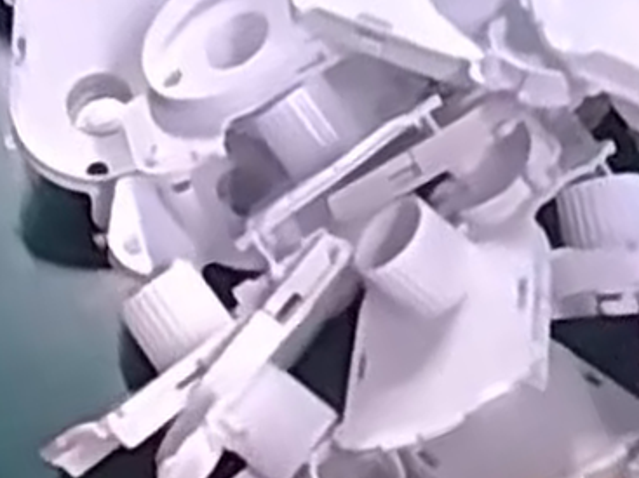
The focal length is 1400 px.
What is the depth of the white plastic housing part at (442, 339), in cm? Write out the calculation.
Edges: (408, 198), (408, 447)
Physical size ~ 7.1 cm
Apparent size = 447 - 198 = 249 px
Distance from the camera = focal length * physical size / apparent size = 1400 * 7.1 / 249 = 39.9 cm
